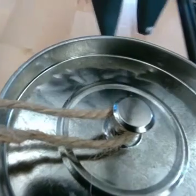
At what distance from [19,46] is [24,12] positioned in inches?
2.83

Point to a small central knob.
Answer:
(133,115)

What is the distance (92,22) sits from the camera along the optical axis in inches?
11.34

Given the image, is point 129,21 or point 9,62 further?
point 129,21

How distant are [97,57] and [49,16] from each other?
0.16 metres

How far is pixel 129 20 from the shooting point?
31.0 centimetres

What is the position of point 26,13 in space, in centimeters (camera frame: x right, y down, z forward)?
(-11.3, -13.3, 26.7)

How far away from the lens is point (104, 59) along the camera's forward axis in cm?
16.8

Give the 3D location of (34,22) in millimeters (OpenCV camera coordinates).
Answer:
(-98, -116, 261)

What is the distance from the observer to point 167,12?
1.131 ft

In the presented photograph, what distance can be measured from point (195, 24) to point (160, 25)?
0.223ft

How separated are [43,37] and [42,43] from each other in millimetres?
12

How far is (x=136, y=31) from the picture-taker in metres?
0.30

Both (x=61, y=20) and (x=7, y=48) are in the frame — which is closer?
(x=7, y=48)

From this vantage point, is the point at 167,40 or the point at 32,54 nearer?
the point at 32,54

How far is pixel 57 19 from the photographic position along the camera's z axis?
0.900 feet

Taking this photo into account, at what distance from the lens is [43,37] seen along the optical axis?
0.25 metres

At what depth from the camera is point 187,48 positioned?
1.008 feet
